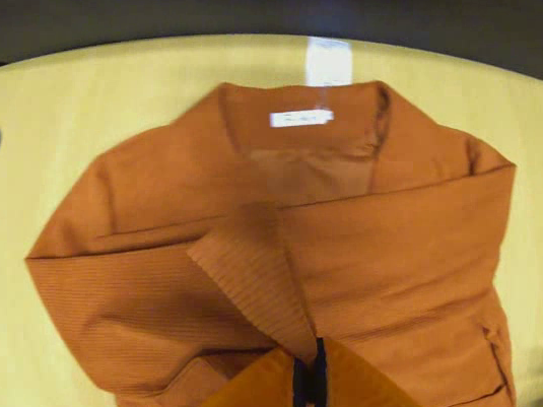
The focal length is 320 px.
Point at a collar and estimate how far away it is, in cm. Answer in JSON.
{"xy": [300, 116], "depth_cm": 29.1}
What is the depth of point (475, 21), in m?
0.231
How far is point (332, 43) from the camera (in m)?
0.319
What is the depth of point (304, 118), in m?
0.291
